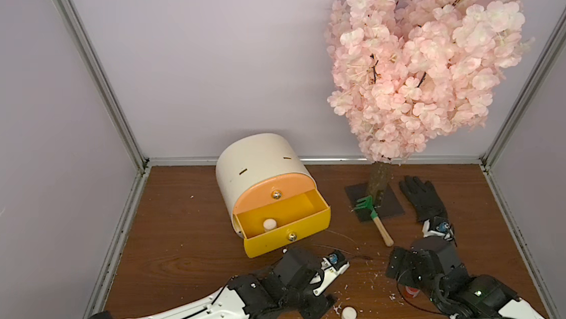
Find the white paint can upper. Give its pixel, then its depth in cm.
(349, 315), 86.6 cm
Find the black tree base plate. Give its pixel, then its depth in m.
(388, 205), 1.105 m
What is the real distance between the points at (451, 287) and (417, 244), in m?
0.086
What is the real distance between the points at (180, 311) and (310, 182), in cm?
49.4
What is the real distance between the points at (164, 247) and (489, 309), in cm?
81.5
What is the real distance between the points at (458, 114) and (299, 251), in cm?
40.8
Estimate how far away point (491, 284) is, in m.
0.559
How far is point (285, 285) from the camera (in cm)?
61.2
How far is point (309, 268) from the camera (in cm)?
61.6
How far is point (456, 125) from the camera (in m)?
0.728
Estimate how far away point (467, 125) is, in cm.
73.7
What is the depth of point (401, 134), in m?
0.829
